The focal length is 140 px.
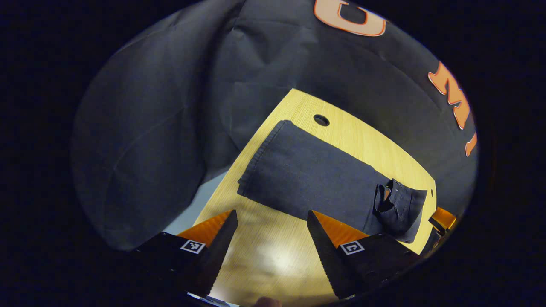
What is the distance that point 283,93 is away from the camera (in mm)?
525

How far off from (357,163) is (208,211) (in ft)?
1.15

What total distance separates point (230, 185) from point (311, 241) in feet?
0.59

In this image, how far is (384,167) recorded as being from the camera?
0.32 metres

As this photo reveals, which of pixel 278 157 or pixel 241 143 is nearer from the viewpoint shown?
pixel 278 157

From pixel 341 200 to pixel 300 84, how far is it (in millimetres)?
484

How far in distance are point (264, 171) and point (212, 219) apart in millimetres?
148

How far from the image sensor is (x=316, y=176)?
0.26 metres

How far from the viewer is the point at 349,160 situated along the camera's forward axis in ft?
0.99

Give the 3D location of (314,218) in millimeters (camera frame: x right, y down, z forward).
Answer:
(45, 75, 127)

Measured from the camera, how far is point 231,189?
0.22 meters

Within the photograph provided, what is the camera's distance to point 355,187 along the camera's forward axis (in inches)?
10.10

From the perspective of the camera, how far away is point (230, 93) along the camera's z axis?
548 millimetres

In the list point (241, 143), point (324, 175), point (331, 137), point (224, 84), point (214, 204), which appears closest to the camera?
point (214, 204)

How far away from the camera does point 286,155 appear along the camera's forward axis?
0.914 ft

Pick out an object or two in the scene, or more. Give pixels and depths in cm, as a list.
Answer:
- wooden table (264, 256): 15.9 cm
- jeans (307, 179): 25.2 cm

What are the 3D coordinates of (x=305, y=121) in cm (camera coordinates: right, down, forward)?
(9.2, -10.9, 36.1)

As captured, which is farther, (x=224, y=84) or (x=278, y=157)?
(x=224, y=84)
